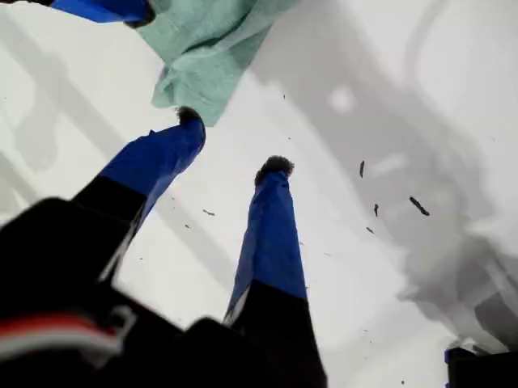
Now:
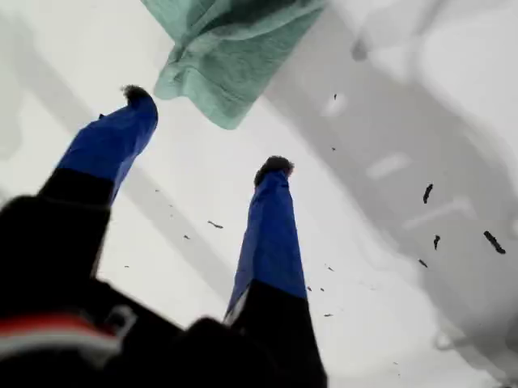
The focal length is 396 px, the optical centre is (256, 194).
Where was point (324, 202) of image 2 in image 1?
[291, 183]
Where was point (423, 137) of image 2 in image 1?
[354, 121]
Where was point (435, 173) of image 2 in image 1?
[366, 149]
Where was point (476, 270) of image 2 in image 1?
[412, 230]
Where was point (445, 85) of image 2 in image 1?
[361, 79]
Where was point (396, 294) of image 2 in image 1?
[356, 262]
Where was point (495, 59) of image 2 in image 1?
[391, 57]
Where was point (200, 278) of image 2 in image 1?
[200, 266]
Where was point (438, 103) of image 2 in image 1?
[359, 93]
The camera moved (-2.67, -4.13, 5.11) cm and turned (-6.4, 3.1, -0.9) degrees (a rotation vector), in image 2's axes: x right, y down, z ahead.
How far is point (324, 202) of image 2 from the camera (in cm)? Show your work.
Match in image 1: (291, 183)
Lens distortion: small
Corrected for the turn = (291, 183) rotated by (6.4, -3.1, 0.9) degrees = (270, 139)
Shift in y = 139 − 202 = -63 px
Pixels from centre = 139 − 194 = -55 px
Depth = (focal length × move down − pixels from centre × move ahead) / shift = (396 × (-4.13) − (-55) × 5.11) / (-63) = (-1635.48 − (-281.05)) / (-63) = -1354.43 / (-63) = 21.5 cm
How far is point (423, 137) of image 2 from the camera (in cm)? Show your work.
Match in image 1: (354, 121)
Lens distortion: small
Corrected for the turn = (354, 121) rotated by (6.4, -3.1, 0.9) degrees = (335, 77)
Shift in x = 335 − 423 = -88 px
Pixels from centre = 335 − 256 = 79 px
Depth = (focal length × move right − pixels from centre × move ahead) / shift = (396 × (-2.67) − 79 × 5.11) / (-88) = (-1057.32 − 403.69) / (-88) = -1461.01 / (-88) = 16.6 cm
